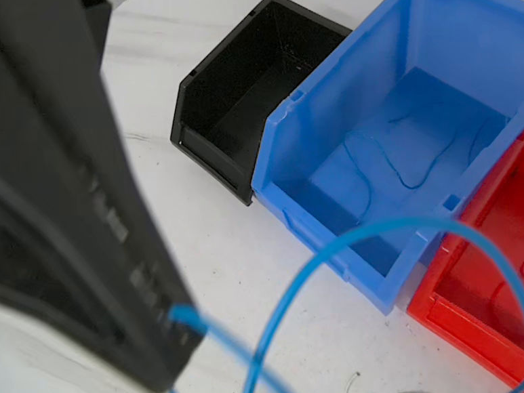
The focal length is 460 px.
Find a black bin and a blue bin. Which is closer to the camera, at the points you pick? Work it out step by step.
Black bin: at (283, 40), depth ≈ 52.0 cm
Blue bin: at (387, 139), depth ≈ 46.1 cm
Comparison: 46.1 < 52.0
Closer: blue bin
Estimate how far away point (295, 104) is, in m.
0.374
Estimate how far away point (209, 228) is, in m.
0.469
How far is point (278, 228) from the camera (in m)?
0.451
